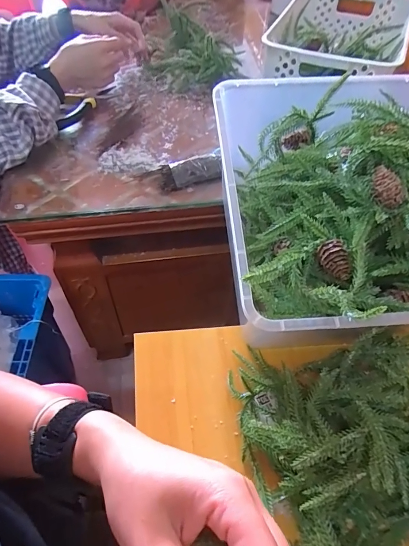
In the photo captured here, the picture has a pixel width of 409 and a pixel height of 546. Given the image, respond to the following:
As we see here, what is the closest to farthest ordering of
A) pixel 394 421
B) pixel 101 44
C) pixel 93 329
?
pixel 394 421 < pixel 101 44 < pixel 93 329

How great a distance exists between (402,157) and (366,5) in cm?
63.4

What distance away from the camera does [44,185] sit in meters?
0.53

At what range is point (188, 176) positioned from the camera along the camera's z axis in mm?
541

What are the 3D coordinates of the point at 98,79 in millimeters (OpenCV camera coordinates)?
(-190, -331, 636)

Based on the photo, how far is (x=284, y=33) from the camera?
2.151ft

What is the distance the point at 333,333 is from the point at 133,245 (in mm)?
388

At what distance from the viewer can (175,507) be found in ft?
0.49

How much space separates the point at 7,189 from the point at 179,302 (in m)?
0.37

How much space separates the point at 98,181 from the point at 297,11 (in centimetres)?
49.7

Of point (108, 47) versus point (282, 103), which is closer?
point (282, 103)

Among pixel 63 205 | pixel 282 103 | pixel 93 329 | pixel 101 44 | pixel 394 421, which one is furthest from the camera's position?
pixel 93 329

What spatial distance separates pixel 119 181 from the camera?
54.2cm

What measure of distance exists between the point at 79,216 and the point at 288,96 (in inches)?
12.32

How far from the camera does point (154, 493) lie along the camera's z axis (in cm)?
15.5

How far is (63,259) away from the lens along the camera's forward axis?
0.61 m

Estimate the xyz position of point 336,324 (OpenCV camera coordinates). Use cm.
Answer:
(10.3, 4.3, 28.1)

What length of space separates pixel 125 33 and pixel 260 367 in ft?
2.39

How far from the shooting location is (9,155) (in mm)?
540

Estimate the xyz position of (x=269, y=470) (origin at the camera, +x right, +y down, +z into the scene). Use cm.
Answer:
(5.9, 18.7, 31.2)

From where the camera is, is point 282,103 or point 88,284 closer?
point 282,103

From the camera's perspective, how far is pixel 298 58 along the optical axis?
0.58 meters

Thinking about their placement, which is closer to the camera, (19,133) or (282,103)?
(282,103)
